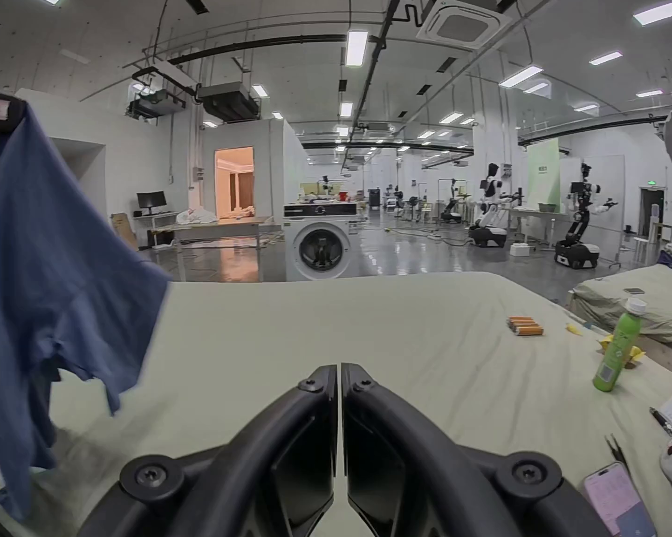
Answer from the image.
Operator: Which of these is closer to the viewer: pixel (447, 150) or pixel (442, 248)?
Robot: Pixel (442, 248).
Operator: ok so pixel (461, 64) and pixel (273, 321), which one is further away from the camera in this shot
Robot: Pixel (461, 64).
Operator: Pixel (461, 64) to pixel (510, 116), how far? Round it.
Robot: Around 2.4 m.
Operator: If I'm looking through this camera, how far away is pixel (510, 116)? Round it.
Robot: Around 5.3 m.
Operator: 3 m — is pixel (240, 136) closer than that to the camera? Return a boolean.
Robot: False
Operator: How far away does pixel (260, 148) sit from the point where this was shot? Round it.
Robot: Around 6.3 m.
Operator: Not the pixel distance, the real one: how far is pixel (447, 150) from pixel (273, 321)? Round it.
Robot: Around 8.5 m.
